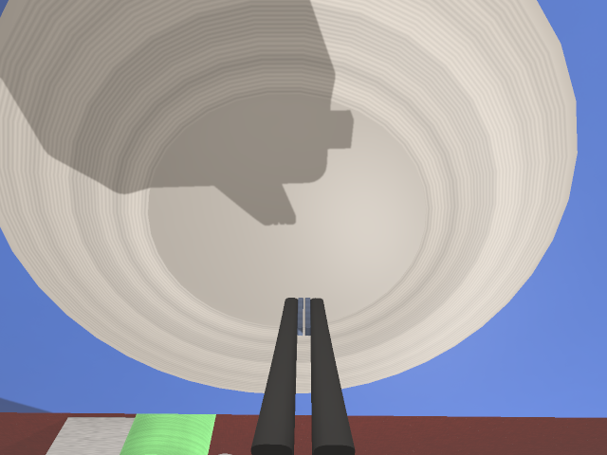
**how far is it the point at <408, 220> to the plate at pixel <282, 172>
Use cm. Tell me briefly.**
Straight line: 7.0 cm.

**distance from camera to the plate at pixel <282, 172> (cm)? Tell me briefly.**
Estimated at 12.9 cm.

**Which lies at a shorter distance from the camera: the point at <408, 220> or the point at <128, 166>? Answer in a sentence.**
It looks like the point at <128, 166> is nearer.

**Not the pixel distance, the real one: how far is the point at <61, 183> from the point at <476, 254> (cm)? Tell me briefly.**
Roughly 19.8 cm in a straight line.

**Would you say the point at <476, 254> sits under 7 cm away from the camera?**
No.

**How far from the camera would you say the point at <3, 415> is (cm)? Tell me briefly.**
About 148.8 cm.

